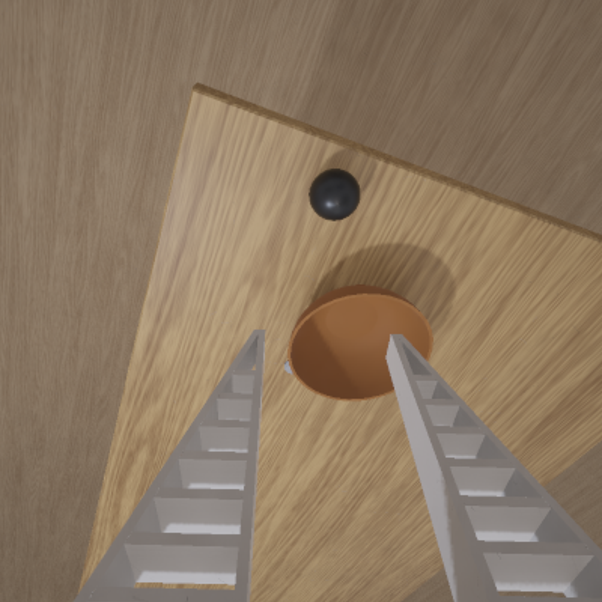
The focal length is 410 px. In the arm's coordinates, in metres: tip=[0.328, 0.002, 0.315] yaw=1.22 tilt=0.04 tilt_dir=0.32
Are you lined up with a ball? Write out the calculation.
Ball: at (334, 194)
Where the gripper would land: (297, 158)
Offset right in the picture ≈ 0.028 m
Offset up in the picture ≈ -0.014 m
Picture right, in the arm's axes = (cos(yaw), sin(yaw)) = (cos(1.22), sin(1.22)) = (0.344, 0.939)
Picture up, in the arm's axes = (-sin(yaw), cos(yaw)) = (-0.939, 0.344)
Move = offset right × picture right + offset up × picture up = 0.028 × (0.344, 0.939) + (-0.014) × (-0.939, 0.344) = (0.023, 0.021) m
Target = tip + move = (0.328, 0.002) + (0.023, 0.021) = (0.351, 0.023) m
Distance to move = √(0.023² + 0.021²) = 0.031 m
Lined up (within 0.02 m)? 0.031 ≥ 0.02, so no
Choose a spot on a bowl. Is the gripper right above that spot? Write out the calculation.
Bowl: at (354, 342)
Where the gripper would land: (297, 158)
Offset right in the picture ≈ 0.072 m
Offset up in the picture ≈ -0.200 m
Picture right, in the arm's axes = (cos(yaw), sin(yaw)) = (cos(1.22), sin(1.22)) = (0.344, 0.939)
Picture up, in the arm's axes = (-sin(yaw), cos(yaw)) = (-0.939, 0.344)
Move = offset right × picture right + offset up × picture up = 0.072 × (0.344, 0.939) + (-0.200) × (-0.939, 0.344) = (0.213, -0.001) m
Target = tip + move = (0.328, 0.002) + (0.213, -0.001) = (0.541, 0.001) m
Distance to move = √(0.213² + (-0.001)²) = 0.213 m
Lined up (within 0.02 m)? 0.213 ≥ 0.02, so no
